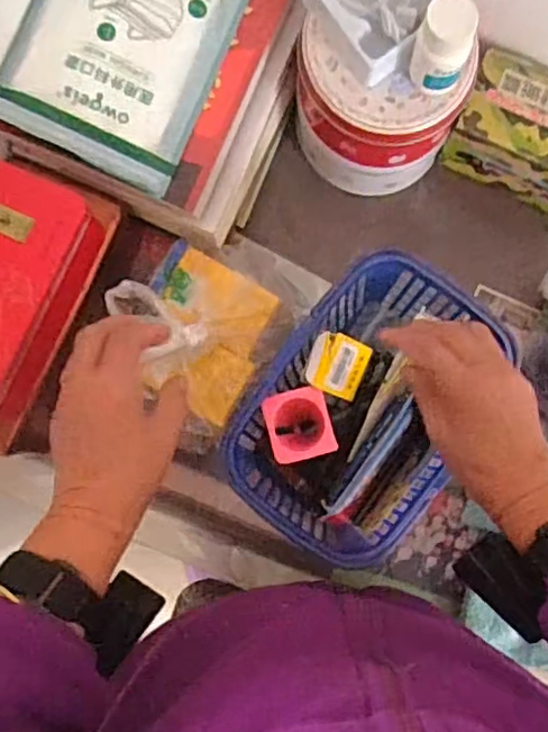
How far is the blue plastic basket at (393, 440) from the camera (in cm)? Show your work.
Opposite edges: (458, 286), (279, 534)
Physical size ≈ 24.8 cm
Apparent size = √((458 − 279)² + (534 − 286)²) = 306 px
Focal length ≈ 680 px
Depth = focal length × physical size ÷ apparent size = 680 × 24.8 ÷ 306 = 55.1 cm
